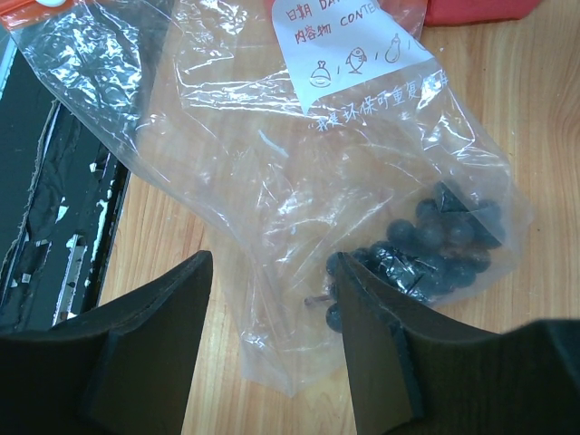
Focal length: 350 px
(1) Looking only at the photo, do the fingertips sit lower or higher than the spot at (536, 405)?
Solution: higher
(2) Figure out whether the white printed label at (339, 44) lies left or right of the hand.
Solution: right
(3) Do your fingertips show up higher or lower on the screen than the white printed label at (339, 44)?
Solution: lower
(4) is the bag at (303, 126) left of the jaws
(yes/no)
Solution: no
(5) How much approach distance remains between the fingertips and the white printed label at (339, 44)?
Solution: 0.087 meters
